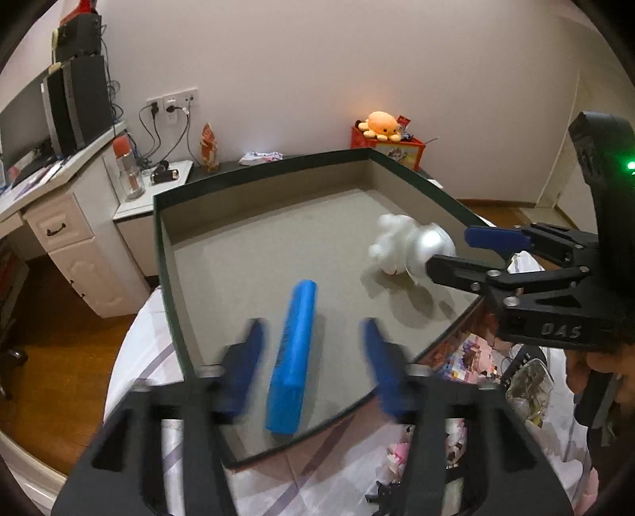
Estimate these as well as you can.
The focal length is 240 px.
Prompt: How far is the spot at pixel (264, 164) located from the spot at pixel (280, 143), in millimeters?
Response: Best guess: 939 millimeters.

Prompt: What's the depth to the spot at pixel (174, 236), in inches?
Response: Looks like 8.7 inches.

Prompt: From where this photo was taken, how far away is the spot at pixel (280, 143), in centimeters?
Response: 105.8 centimeters.

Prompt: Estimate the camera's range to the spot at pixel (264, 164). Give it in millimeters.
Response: Maybe 241 millimeters.

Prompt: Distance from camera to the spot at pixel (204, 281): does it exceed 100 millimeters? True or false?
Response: true

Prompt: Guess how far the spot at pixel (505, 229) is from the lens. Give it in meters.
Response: Close to 0.147 meters.

